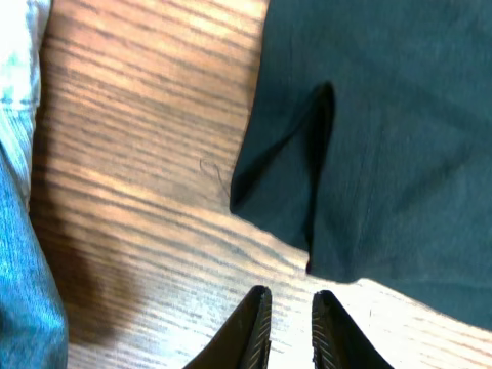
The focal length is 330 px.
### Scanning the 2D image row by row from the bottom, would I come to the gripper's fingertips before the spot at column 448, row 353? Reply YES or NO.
NO

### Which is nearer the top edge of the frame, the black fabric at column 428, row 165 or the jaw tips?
the black fabric at column 428, row 165

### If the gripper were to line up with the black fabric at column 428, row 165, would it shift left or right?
right

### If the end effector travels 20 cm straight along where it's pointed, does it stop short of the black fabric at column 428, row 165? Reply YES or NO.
NO

